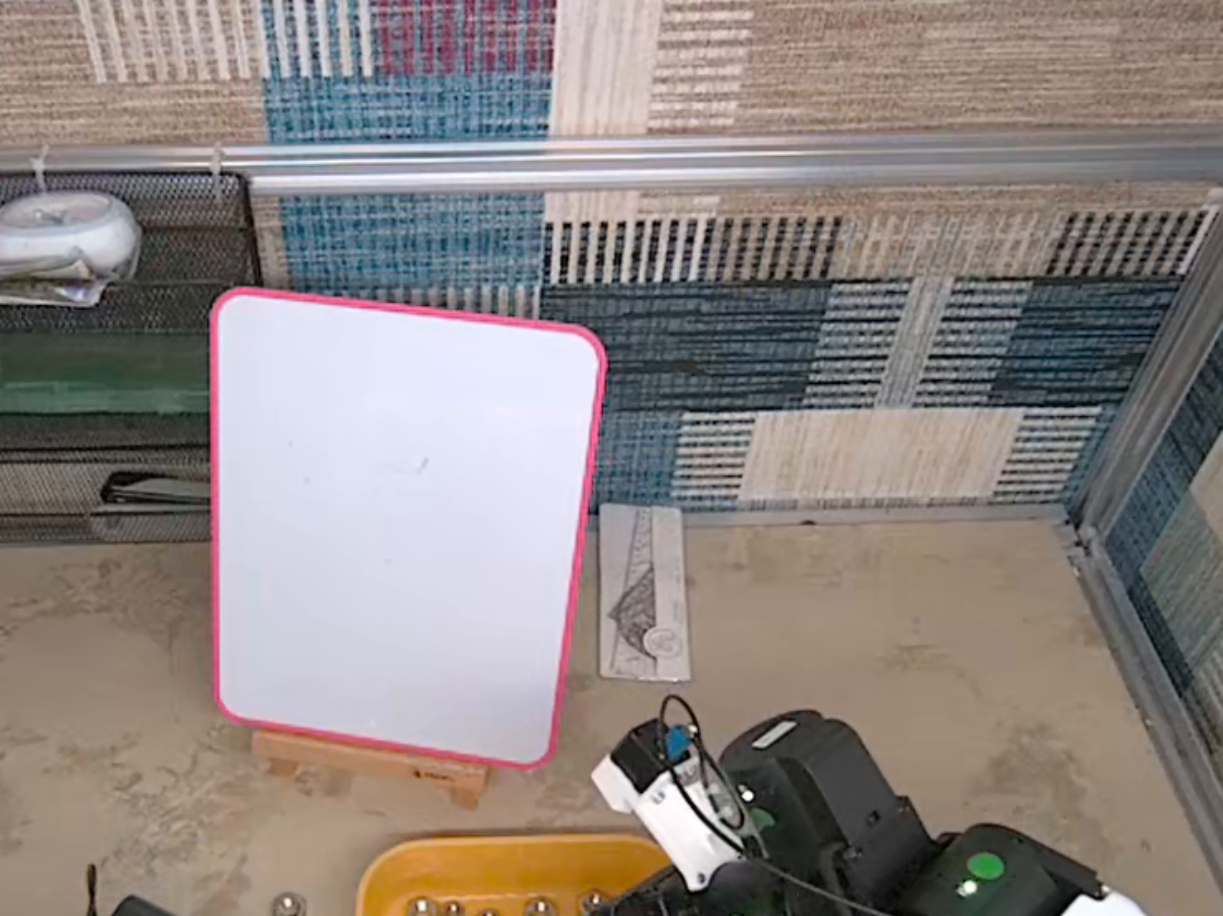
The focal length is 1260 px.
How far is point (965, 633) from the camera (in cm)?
114.1
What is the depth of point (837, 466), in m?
1.233
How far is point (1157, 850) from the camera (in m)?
1.009
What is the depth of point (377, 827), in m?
1.024
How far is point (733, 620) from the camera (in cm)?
115.5
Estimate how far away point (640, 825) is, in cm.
69.8
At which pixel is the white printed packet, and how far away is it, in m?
(643, 542), 1.204 m
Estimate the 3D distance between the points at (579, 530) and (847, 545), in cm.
43.3
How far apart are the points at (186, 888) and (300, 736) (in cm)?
14.7
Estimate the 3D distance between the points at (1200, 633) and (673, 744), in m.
0.693
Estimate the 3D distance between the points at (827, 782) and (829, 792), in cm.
0.5
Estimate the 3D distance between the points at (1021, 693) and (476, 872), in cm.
52.2
